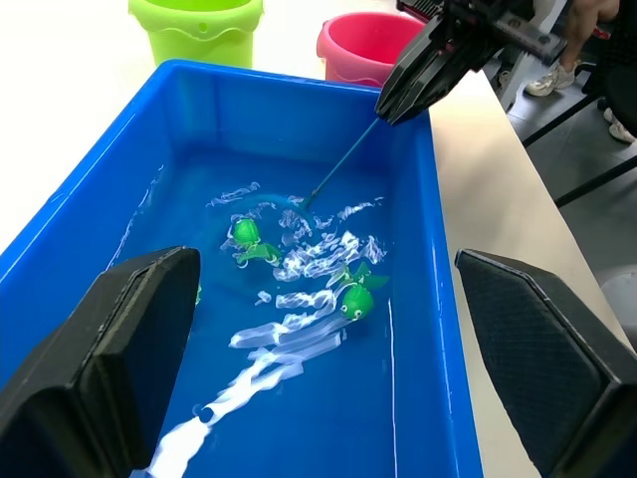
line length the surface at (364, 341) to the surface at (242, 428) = 7.5 cm
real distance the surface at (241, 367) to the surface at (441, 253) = 11.3 cm
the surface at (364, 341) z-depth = 21.0 cm
